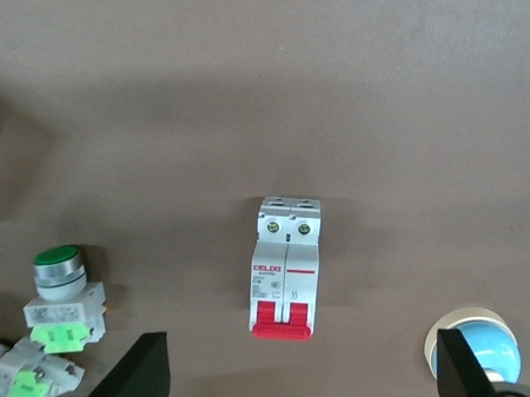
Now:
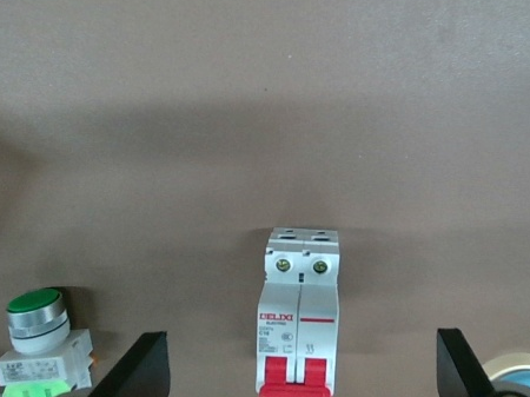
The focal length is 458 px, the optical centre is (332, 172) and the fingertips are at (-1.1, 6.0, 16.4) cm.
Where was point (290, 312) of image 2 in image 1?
[279, 265]
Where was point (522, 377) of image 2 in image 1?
[474, 326]
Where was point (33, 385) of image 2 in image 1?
[57, 327]
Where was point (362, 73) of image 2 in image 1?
[343, 64]
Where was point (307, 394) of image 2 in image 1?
[292, 331]
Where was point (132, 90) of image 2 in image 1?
[142, 73]
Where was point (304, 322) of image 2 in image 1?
[290, 273]
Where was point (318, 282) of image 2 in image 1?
[302, 241]
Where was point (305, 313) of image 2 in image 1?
[291, 266]
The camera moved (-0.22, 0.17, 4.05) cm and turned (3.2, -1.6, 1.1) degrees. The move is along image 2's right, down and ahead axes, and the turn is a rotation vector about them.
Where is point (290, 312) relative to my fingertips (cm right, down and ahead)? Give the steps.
Same point in image 1: (279, 265)
Lens distortion: small, but the point shifts too little to triangulate reliably
Depth by eye ~ 20.0 cm
Right of the camera = (x - centre x) * depth / focal length = (290 - 332) * 20.0 / 458 = -1.8 cm
Down from the camera = (y - centre y) * depth / focal length = (312 - 172) * 20.0 / 458 = 6.1 cm
Offset = (right, down, depth) - fingertips = (-1.8, 6.1, 20.0) - (-1.1, 6.0, 16.4) = (-0.7, 0.1, 3.6) cm
Between the fingers? no
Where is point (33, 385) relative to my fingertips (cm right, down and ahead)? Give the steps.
Same point in image 1: (57, 327)
Lens distortion: small
With the camera's turn undone = (57, 327) rotated by (-3.2, 1.6, -1.1) degrees = (72, 358)
Parallax in x = 72 - 33 = 39 px
Pixels from centre = 72 - 332 = -260 px
Depth = (focal length * move right - pixels from centre * move ahead) / parallax = (458 * (-0.22) - (-260) * 4.05) / 39 = (-100.76 - (-1053)) / 39 = 952.24 / 39 = 24.4 cm
Right of the camera ~ -16.2 cm
Down from the camera ~ 11.5 cm
Offset = (right, down, depth) - fingertips = (-16.2, 11.5, 24.4) - (-1.1, 6.0, 16.4) = (-15.1, 5.5, 8.0) cm
Between the fingers? no
